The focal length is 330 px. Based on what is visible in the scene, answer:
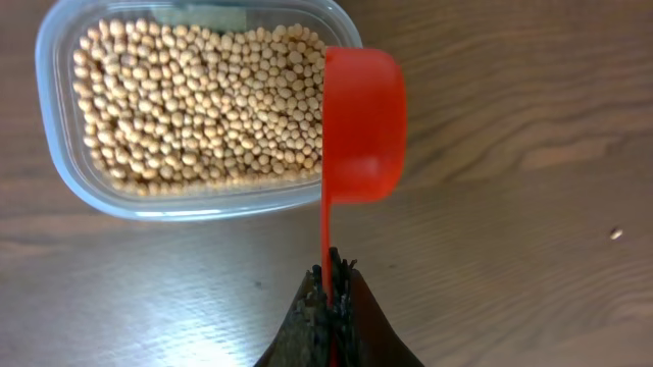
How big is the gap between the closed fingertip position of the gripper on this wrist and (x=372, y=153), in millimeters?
46

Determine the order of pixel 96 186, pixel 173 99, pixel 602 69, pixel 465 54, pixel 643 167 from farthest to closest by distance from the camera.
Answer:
pixel 643 167 → pixel 602 69 → pixel 465 54 → pixel 173 99 → pixel 96 186

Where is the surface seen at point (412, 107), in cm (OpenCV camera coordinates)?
(7.4, -6.2, 27.5)

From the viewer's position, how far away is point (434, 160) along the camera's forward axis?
0.929ft

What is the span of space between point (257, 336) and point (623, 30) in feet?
1.454

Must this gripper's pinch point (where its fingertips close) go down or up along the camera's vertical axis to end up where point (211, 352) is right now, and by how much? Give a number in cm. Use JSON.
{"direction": "down", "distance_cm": 9.5}

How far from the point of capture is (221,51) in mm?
189

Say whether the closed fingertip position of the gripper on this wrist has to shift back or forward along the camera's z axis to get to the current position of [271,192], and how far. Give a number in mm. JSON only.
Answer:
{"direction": "forward", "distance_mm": 91}

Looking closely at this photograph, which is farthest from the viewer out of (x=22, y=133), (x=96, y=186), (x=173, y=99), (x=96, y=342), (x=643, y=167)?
(x=643, y=167)

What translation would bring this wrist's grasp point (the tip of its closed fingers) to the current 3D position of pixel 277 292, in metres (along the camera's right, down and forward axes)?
(-0.036, 0.052, 0.164)

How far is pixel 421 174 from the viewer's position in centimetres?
28.1

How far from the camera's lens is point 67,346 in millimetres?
227

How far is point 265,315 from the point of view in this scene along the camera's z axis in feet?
0.849

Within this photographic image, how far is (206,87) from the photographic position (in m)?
0.187

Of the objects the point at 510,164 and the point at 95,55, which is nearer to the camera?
the point at 95,55

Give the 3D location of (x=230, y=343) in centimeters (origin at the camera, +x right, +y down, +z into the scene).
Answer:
(-7.2, 12.4, 25.4)

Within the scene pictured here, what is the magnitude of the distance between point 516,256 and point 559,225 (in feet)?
0.184

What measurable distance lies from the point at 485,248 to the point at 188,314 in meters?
0.258

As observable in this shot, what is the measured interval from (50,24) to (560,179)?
0.397 meters

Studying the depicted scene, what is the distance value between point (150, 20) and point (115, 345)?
218 millimetres

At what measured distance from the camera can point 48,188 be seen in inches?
8.53

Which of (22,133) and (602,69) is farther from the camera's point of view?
(602,69)

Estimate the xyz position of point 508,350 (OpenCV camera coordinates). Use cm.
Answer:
(18.0, 16.3, 31.8)

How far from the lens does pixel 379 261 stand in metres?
0.278

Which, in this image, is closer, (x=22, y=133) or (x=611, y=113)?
(x=22, y=133)

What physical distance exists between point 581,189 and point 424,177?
0.570 feet

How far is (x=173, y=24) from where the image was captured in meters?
0.179
